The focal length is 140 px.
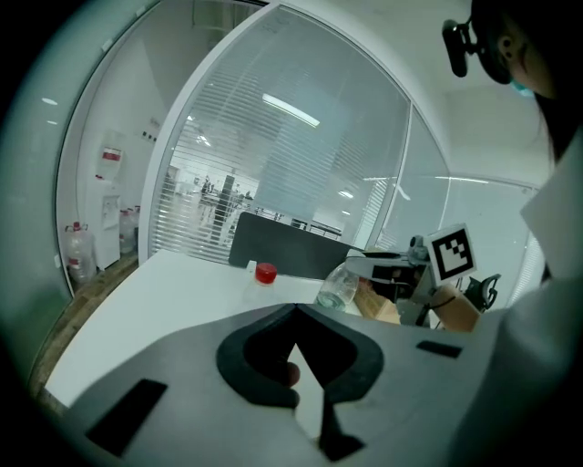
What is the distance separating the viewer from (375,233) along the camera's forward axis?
0.876 meters

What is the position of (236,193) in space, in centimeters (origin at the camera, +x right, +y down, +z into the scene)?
(-24.6, -17.3, 55.2)

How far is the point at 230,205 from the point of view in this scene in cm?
55.3

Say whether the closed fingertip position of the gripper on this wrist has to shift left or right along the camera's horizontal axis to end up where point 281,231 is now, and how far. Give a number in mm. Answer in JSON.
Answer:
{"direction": "left", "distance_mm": 59}

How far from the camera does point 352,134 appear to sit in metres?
0.636

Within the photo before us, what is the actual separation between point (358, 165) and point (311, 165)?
0.983 ft

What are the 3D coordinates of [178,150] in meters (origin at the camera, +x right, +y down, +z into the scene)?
(-0.473, -0.340, 0.411)

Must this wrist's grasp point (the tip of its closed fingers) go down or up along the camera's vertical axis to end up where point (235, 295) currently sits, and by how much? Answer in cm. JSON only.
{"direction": "down", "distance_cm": 15.0}

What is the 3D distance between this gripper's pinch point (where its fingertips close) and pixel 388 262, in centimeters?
14.2

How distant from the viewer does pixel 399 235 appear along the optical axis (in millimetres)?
969

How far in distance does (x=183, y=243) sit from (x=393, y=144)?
1.377 meters

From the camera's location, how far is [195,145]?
0.432 meters

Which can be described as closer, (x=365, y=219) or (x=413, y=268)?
(x=413, y=268)

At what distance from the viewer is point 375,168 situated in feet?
2.436

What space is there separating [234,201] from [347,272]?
526mm

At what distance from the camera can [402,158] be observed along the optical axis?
0.771 m

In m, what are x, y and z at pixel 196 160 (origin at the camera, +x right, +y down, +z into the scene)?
(-0.399, -0.303, 0.453)

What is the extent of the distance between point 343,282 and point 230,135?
2.150 feet

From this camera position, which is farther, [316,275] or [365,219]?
[365,219]

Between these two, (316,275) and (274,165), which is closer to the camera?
(274,165)

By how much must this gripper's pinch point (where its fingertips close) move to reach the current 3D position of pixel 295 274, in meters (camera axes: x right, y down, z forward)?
(0.002, 0.152, 0.576)

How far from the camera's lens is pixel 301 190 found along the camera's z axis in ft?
2.131

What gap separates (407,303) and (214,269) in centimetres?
59.8

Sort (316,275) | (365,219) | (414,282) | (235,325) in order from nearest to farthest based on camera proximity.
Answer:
(235,325)
(414,282)
(316,275)
(365,219)

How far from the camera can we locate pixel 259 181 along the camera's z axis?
0.573 meters

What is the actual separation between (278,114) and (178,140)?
442mm

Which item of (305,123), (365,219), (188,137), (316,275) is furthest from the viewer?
(365,219)
